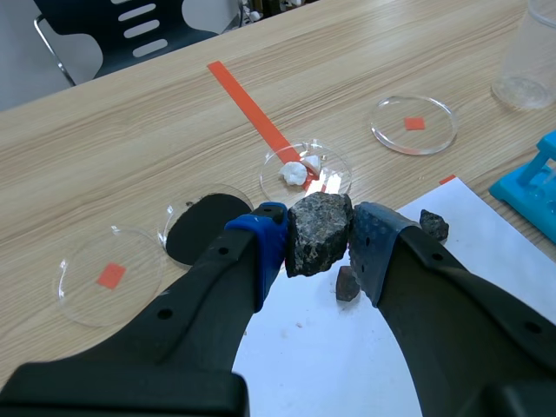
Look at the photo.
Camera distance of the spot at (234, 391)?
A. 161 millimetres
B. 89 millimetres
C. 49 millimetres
C

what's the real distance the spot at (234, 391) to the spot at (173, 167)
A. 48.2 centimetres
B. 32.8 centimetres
B

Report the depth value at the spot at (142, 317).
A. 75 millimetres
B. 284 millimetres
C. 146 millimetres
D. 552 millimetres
A

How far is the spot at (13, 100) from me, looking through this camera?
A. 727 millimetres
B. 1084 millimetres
B

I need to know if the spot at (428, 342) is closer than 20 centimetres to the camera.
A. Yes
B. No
A

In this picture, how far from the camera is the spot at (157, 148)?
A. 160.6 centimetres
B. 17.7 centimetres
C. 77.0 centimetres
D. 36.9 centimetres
D

